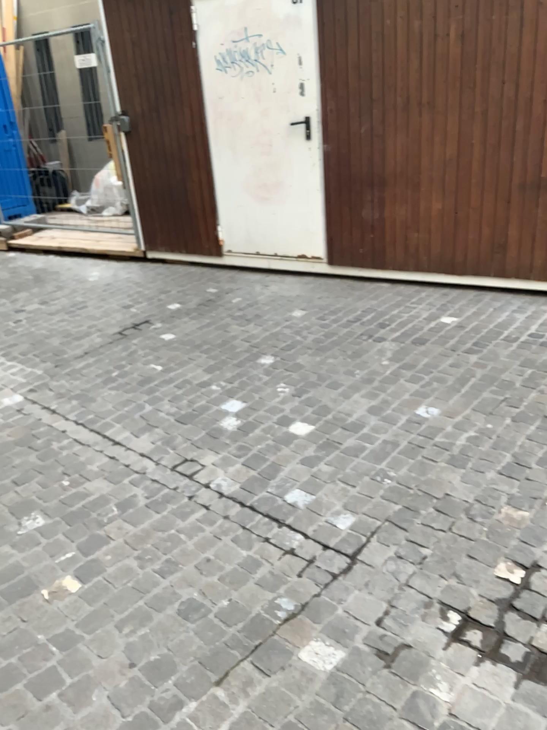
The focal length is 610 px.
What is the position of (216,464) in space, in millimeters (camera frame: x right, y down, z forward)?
(-249, 482, 2725)

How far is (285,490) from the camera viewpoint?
251cm

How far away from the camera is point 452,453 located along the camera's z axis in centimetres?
265

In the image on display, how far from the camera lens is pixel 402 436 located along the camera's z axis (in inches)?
111

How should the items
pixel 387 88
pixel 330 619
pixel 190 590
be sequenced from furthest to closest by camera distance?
1. pixel 387 88
2. pixel 190 590
3. pixel 330 619

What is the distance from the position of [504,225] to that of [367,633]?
10.4ft

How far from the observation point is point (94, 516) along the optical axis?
7.93 ft

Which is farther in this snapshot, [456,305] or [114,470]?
[456,305]

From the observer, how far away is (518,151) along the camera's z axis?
3930 mm

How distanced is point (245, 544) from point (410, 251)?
301 cm

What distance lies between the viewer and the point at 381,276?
4832 millimetres

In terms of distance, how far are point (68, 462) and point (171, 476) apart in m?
0.52

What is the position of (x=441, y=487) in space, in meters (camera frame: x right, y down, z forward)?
(0.68, 0.52, 2.44)

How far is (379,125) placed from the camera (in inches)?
170

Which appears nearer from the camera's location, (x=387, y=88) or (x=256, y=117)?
(x=387, y=88)

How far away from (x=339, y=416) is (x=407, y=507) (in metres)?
0.76

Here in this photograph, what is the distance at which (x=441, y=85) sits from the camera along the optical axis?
4.01 m

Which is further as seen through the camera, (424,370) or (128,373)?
(128,373)

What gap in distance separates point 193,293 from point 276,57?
1874 mm

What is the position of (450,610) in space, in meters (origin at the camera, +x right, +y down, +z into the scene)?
(0.55, 0.78, 1.89)

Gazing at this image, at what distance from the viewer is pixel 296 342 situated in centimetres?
389

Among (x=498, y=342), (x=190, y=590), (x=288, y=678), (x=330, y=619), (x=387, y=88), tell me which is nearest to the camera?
(x=288, y=678)

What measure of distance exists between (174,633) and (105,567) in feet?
1.37
